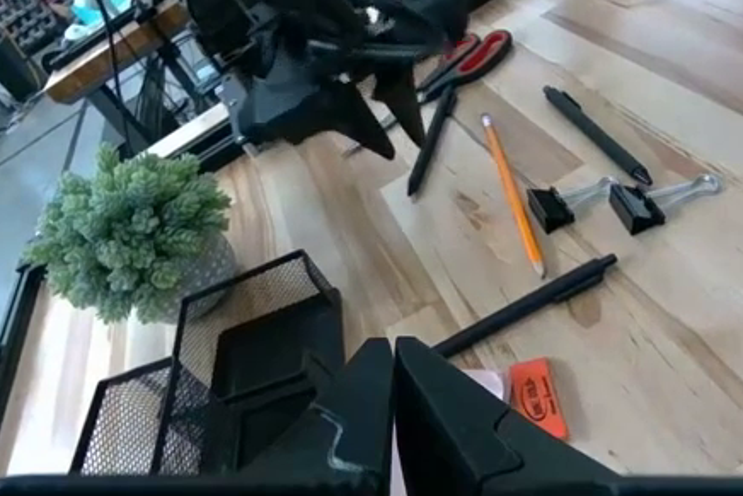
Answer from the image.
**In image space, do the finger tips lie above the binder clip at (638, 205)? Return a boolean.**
false

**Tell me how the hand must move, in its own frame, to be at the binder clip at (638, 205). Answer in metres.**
right: 0.161 metres, down: 0.020 metres, forward: 0.226 metres

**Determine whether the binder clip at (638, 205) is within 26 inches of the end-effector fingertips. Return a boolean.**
true

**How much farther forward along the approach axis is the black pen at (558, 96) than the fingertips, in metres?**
0.362 metres

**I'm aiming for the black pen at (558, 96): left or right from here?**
right

